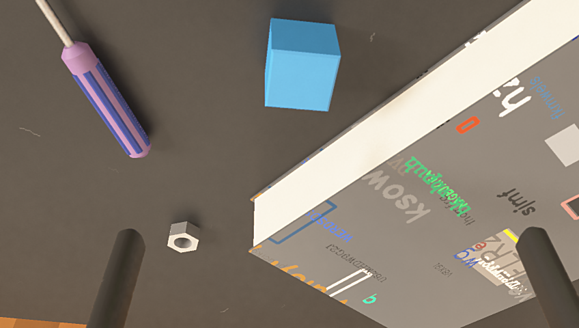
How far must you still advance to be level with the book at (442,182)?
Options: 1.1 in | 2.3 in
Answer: 2.3 in
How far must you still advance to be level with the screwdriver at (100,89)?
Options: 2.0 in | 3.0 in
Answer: 3.0 in
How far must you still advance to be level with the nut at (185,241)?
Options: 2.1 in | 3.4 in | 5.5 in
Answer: 3.4 in
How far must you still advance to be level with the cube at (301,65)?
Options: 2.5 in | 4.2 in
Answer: 2.5 in
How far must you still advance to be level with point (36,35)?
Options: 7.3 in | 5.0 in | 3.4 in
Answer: 3.4 in
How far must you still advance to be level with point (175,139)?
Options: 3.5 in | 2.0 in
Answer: 3.5 in
